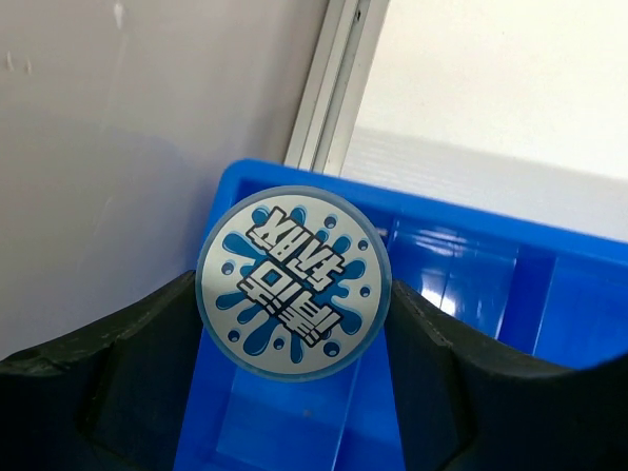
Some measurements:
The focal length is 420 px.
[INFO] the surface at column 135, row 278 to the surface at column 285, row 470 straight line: 0.174m
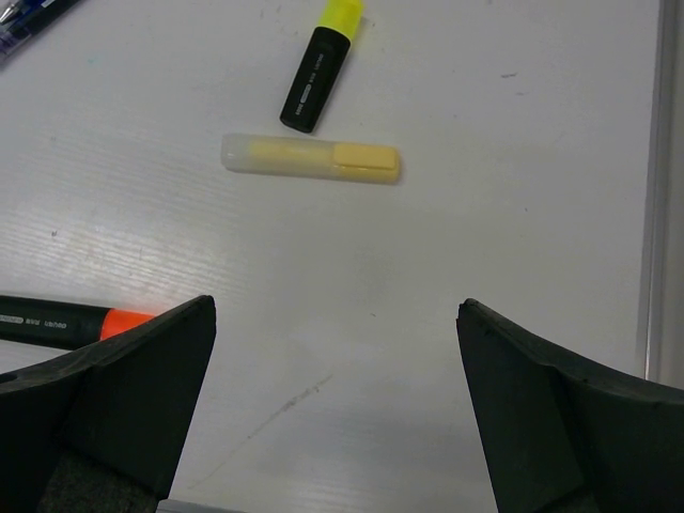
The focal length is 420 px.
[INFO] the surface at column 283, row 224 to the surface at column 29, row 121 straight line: 0.177m
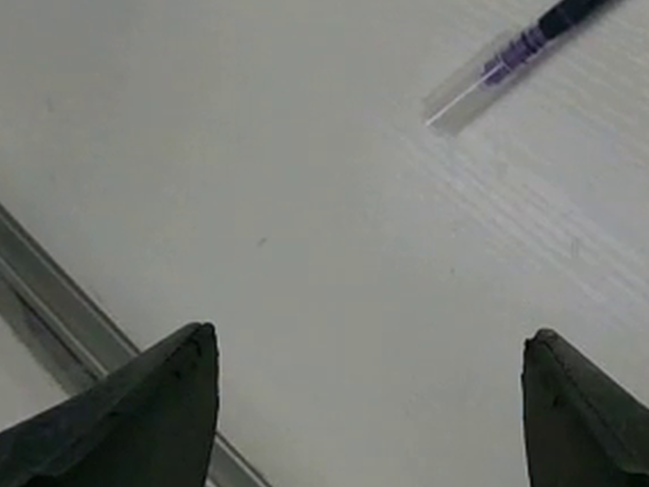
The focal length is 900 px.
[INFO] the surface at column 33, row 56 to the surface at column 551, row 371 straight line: 0.430m
